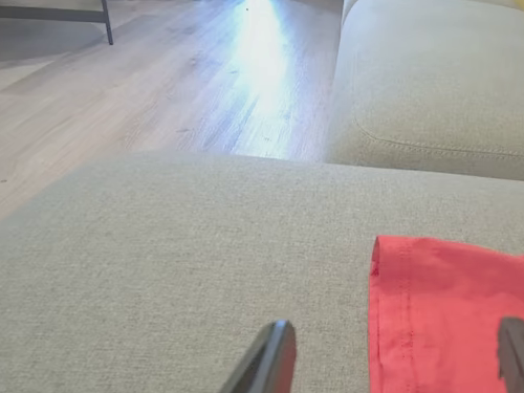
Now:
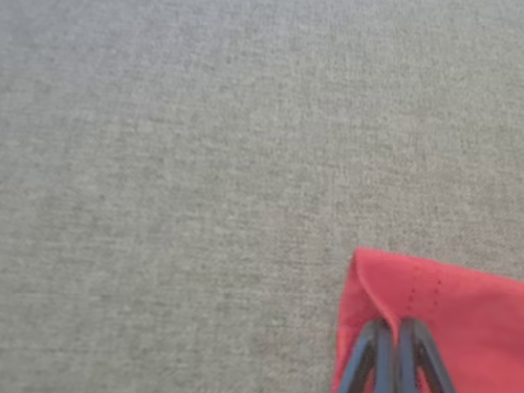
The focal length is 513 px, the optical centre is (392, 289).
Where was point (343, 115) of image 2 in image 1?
[374, 237]
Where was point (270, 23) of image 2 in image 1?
[344, 209]
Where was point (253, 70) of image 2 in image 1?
[337, 225]
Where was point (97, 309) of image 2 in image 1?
[284, 293]
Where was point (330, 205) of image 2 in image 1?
[368, 265]
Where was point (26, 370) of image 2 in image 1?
[262, 307]
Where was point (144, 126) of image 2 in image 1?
[296, 244]
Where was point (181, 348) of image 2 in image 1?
[313, 303]
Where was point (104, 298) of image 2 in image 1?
[286, 290]
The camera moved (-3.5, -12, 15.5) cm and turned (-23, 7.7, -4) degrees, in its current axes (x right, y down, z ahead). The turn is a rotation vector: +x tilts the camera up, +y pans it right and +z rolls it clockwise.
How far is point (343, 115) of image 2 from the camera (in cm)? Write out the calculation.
Match in image 1: (374, 237)
Lens distortion: small
Without the rotation = (374, 237) rotated by (23, -7.7, 4) degrees = (308, 0)
Shift in y = 0 - 115 = -115 px
Pixels from centre = 0 - 289 = -289 px
Depth = (focal length × move down - pixels from centre × move ahead) / shift = (513 × (-12) - (-289) × 15.5) / (-115) = (-6156 - (-4479.5)) / (-115) = -1676.5 / (-115) = 14.6 cm
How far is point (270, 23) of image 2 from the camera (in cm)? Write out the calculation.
Match in image 1: (344, 209)
Lens distortion: small
Without the rotation = (344, 209) rotated by (23, -7.7, 4) degrees = (273, -42)
Shift in y = -42 - 23 = -65 px
Pixels from centre = -42 - 289 = -331 px
Depth = (focal length × move down - pixels from centre × move ahead) / shift = (513 × (-12) - (-331) × 15.5) / (-65) = (-6156 - (-5130.5)) / (-65) = -1025.5 / (-65) = 15.8 cm
